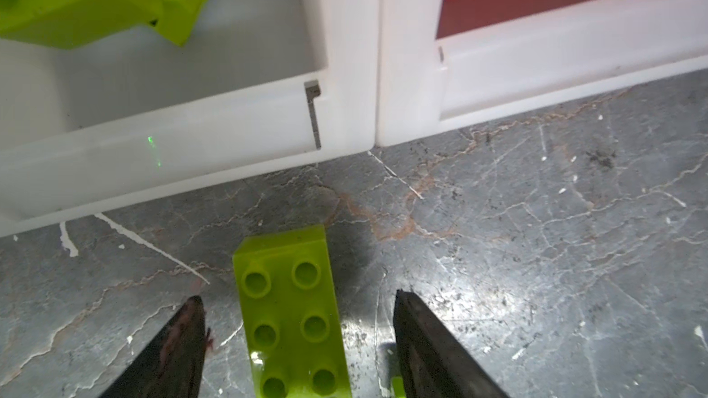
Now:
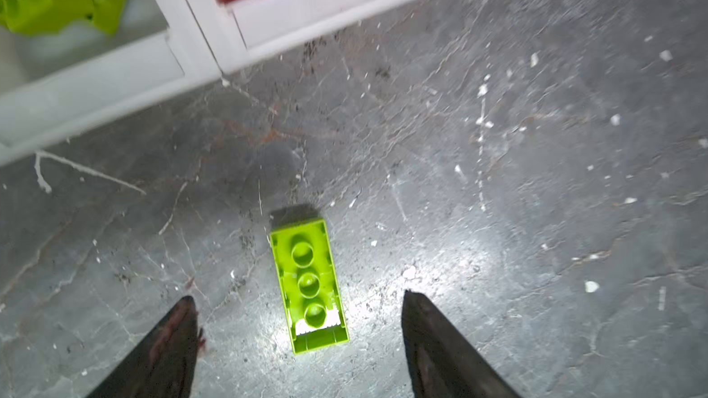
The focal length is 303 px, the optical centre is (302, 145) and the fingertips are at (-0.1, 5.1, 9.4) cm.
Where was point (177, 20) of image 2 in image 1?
[346, 59]
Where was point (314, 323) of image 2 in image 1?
out of view
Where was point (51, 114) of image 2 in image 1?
[87, 181]
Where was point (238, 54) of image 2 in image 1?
[420, 123]
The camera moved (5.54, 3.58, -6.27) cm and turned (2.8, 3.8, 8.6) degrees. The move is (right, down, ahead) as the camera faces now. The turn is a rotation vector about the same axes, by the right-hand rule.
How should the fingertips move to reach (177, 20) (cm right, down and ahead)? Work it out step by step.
Same point in image 1: (346, 59)
Lens distortion: small
Without the rotation = (346, 59) rotated by (-2.8, -3.8, -8.6) degrees = (313, 71)
Shift in x = 313 - 177 = 136 px
Pixels from centre = 313 - 302 = 11 px
Depth = (focal length · move right - pixels from centre · move ahead) / shift = (303 · 5.54 - 11 · (-6.27)) / 136 = (1678.62 - (-68.97)) / 136 = 1747.59 / 136 = 12.8 cm
Right of the camera ≈ -5.3 cm
Down from the camera ≈ -5.0 cm
From the fingertips = (right, down, depth) - fingertips = (-5.3, -5.0, 12.8) - (-0.1, 5.1, 9.4) = (-5.2, -10.1, 3.4) cm
Would the fingertips close on that exact spot? no
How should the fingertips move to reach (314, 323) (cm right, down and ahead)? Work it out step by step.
Same point in image 1: out of view, so can't triangulate
Estimated depth ≈ 16.6 cm
Right of the camera ≈ 0.7 cm
Down from the camera ≈ 9.1 cm
From the fingertips = (right, down, depth) - fingertips = (0.7, 9.1, 16.6) - (-0.1, 5.1, 9.4) = (0.8, 4.0, 7.2) cm
Would the fingertips close on that exact spot? no
